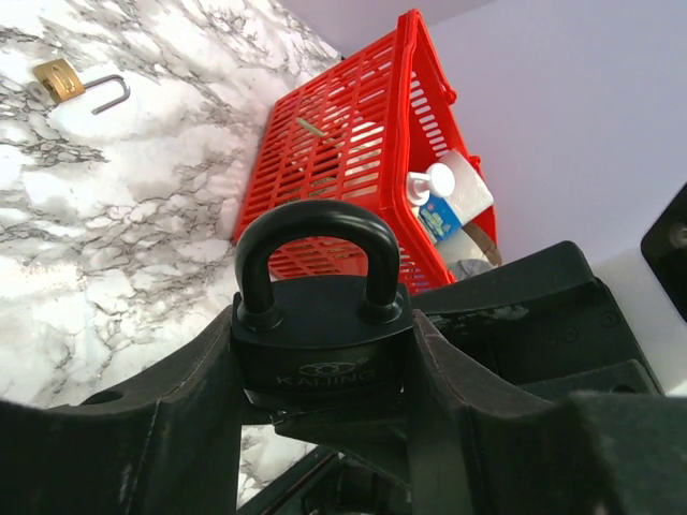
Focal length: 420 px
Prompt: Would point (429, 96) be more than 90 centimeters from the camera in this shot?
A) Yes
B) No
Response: B)

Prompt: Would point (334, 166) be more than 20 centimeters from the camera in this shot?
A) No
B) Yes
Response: B)

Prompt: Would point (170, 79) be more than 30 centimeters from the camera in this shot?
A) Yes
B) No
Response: A)

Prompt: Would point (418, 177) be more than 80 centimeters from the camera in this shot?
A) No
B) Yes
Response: A)

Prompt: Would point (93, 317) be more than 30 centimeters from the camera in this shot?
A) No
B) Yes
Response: B)

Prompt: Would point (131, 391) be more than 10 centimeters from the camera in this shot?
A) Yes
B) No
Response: B)

